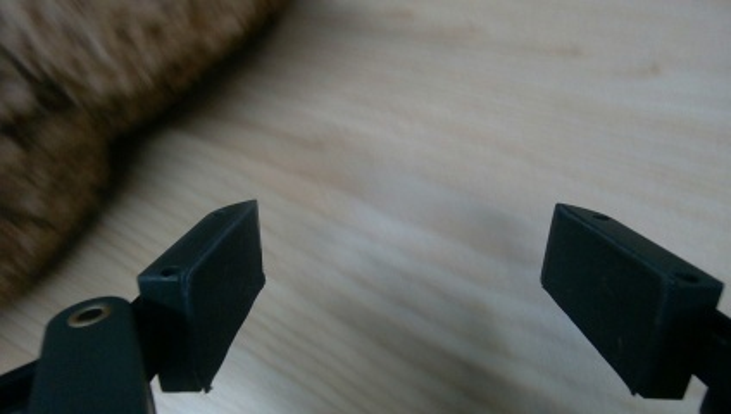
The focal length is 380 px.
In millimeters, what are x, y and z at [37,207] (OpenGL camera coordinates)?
(-123, 0, -139)

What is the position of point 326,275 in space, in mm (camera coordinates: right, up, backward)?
(-14, -25, -134)

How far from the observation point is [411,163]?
0.501ft

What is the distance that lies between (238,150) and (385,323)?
0.097m

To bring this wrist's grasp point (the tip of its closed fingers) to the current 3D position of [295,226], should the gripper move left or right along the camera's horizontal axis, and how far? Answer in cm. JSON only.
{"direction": "left", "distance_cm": 3.5}

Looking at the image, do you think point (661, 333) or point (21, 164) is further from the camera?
point (21, 164)

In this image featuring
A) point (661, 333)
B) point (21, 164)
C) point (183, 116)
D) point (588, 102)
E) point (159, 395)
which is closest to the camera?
point (661, 333)

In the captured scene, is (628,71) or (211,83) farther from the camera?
(211,83)

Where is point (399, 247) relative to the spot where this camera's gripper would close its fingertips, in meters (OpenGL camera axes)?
(0.004, -0.008, -0.024)

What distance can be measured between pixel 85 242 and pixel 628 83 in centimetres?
23.7

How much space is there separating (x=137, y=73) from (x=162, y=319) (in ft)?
0.418

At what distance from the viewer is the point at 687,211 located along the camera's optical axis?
132mm

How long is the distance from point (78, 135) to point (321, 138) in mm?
96

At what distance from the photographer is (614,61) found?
168 mm

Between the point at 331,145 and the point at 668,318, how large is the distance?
0.414 ft

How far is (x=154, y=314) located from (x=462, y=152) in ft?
0.407

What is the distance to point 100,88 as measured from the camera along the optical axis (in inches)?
5.69

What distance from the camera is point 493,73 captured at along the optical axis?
171mm

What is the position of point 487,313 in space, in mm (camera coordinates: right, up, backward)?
(40, -35, -123)

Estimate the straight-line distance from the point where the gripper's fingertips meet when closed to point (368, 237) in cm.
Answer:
2.9

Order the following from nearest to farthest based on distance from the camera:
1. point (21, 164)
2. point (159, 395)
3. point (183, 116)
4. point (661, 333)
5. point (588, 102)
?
point (661, 333) → point (159, 395) → point (21, 164) → point (588, 102) → point (183, 116)

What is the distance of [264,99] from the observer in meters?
0.178

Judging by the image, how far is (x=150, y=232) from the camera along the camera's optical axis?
0.492ft

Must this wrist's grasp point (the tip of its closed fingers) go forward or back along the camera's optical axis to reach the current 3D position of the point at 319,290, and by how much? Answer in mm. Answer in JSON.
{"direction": "forward", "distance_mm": 20}

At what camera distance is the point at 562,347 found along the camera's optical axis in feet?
0.380

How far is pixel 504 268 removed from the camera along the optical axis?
12.9 centimetres

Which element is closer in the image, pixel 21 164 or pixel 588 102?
pixel 21 164
